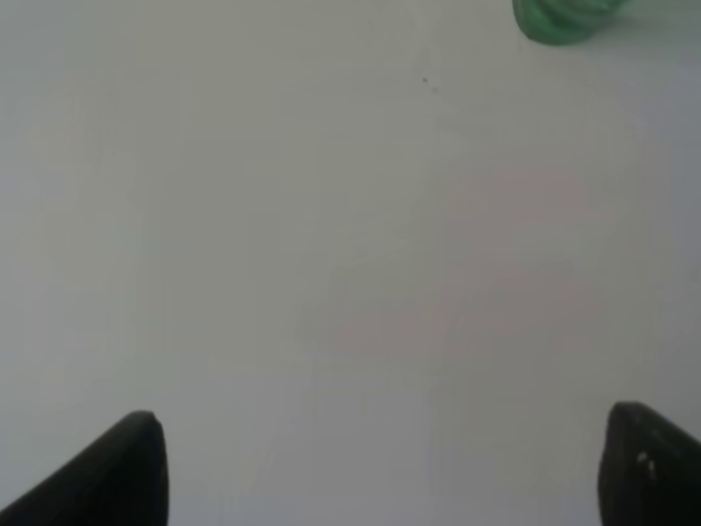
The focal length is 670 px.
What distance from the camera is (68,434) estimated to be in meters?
0.40

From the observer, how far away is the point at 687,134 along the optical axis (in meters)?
0.45

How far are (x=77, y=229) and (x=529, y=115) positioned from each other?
287 millimetres

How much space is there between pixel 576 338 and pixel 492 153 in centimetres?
13.0

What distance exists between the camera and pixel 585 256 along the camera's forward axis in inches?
17.14

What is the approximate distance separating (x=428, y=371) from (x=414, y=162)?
0.13m

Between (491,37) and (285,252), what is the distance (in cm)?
19.0

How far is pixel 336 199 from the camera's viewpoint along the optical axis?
420 millimetres

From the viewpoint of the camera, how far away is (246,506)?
0.41m

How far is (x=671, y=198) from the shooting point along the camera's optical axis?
443mm

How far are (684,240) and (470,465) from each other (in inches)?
7.91

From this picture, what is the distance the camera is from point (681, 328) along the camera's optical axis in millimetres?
438

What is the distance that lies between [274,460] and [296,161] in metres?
0.18

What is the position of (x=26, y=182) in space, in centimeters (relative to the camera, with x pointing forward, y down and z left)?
(40.1, -4.7, 18.9)

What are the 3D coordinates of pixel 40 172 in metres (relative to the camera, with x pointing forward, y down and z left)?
(0.403, -0.053, 0.181)

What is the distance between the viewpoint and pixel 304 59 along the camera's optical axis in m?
0.42

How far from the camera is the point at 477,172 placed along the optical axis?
43.0 cm

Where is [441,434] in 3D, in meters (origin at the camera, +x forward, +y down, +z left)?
(0.420, 0.107, -0.057)
